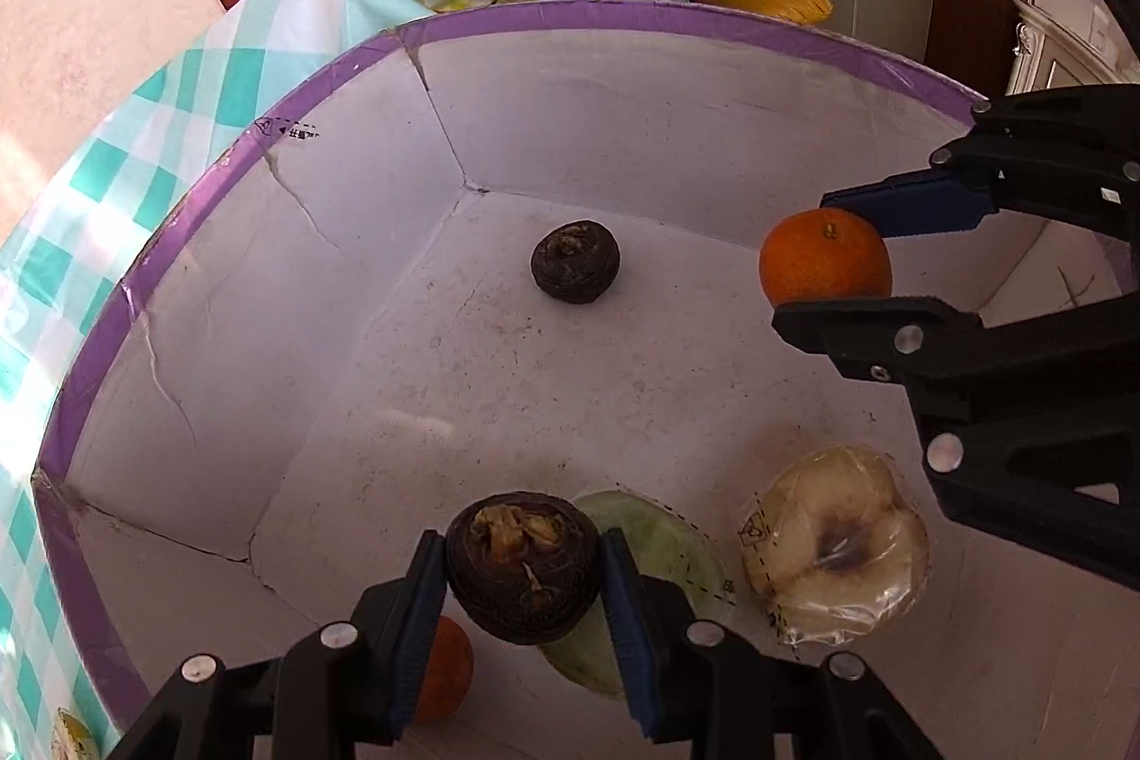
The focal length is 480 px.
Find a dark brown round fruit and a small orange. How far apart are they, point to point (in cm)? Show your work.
Dark brown round fruit: at (524, 555), depth ≈ 10.7 cm
Small orange: at (821, 254), depth ≈ 10.4 cm
Difference across the image ≈ 10.8 cm
Depth difference = 10.7 - 10.4 = 0.3 cm
Straight-line distance = sqrt(difference across the image^2 + depth difference^2) = sqrt(10.8^2 + 0.3^2) = 10.8 cm
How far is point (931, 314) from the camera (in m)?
0.070
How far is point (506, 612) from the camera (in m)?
0.105
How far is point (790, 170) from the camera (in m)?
0.155
